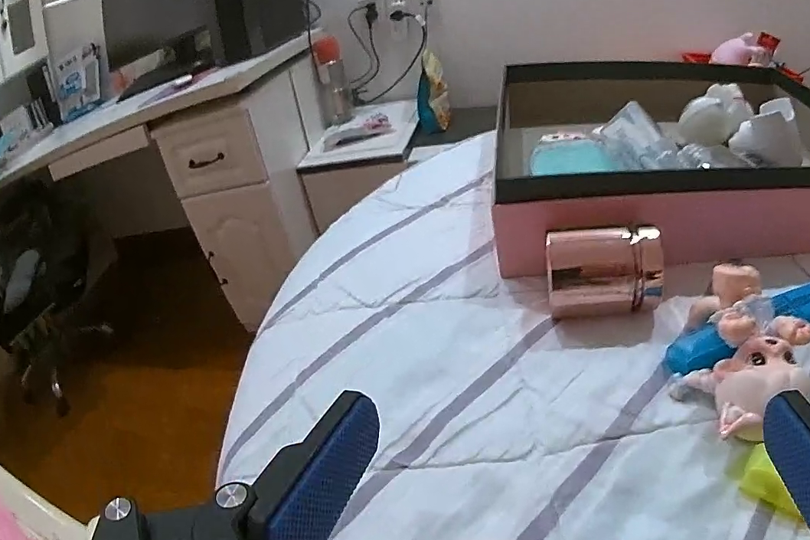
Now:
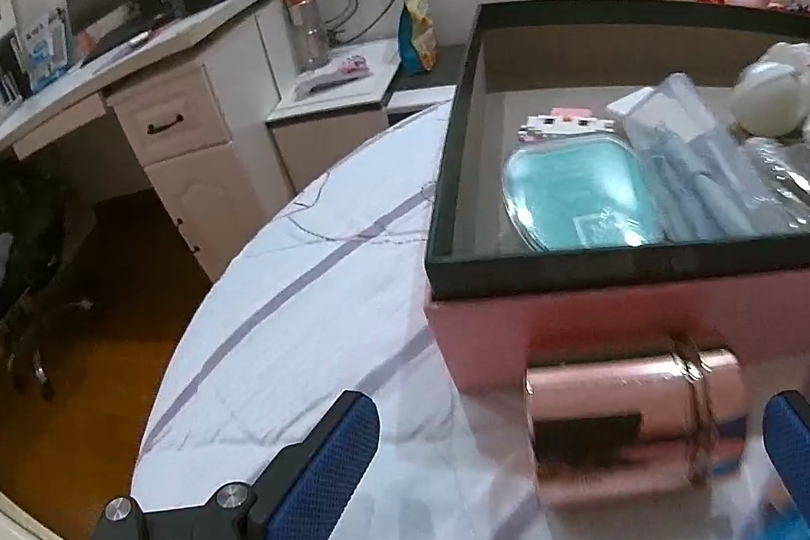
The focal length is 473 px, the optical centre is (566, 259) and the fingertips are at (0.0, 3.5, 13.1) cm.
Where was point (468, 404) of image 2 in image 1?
[507, 282]
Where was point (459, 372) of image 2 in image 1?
[504, 257]
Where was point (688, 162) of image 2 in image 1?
[637, 151]
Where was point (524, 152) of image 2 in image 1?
[539, 150]
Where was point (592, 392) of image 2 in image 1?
[580, 244]
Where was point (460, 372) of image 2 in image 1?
[505, 257]
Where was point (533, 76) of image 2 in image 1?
[544, 117]
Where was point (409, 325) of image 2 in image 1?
[469, 246]
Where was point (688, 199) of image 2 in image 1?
[636, 167]
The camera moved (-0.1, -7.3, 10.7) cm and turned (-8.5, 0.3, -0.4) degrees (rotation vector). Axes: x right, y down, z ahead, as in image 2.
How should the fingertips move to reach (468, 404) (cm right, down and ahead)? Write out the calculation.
Match in image 1: (507, 282)
Lens distortion: small
Without the rotation = (507, 282) rotated by (8.5, -0.3, 0.4) degrees = (504, 211)
Disparity in y = 211 - 404 = -193 px
Pixels from centre = 211 - 259 = -48 px
Depth = (focal length * move down - pixels from centre * move ahead) / disparity = (473 * (-7.3) - (-48) * 10.7) / (-193) = (-3452.9 - (-513.6)) / (-193) = -2939.3 / (-193) = 15.2 cm
Right of the camera ≈ -3.3 cm
Down from the camera ≈ 4.9 cm
From the fingertips = (right, down, depth) - fingertips = (-3.3, 4.9, 15.2) - (0.0, 3.5, 13.1) = (-3.3, 1.4, 2.1) cm
Would closing now pinch that exact spot? no
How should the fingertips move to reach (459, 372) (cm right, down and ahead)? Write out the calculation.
Match in image 1: (504, 257)
Lens distortion: small
Without the rotation = (504, 257) rotated by (8.5, -0.3, 0.4) degrees = (501, 186)
Disparity in y = 186 - 372 = -186 px
Pixels from centre = 186 - 259 = -73 px
Depth = (focal length * move down - pixels from centre * move ahead) / disparity = (473 * (-7.3) - (-73) * 10.7) / (-186) = (-3452.9 - (-781.1)) / (-186) = -2671.8 / (-186) = 14.4 cm
Right of the camera ≈ -3.4 cm
Down from the camera ≈ 3.6 cm
From the fingertips = (right, down, depth) - fingertips = (-3.4, 3.6, 14.4) - (0.0, 3.5, 13.1) = (-3.4, 0.1, 1.3) cm
Would closing now pinch that exact spot? maybe
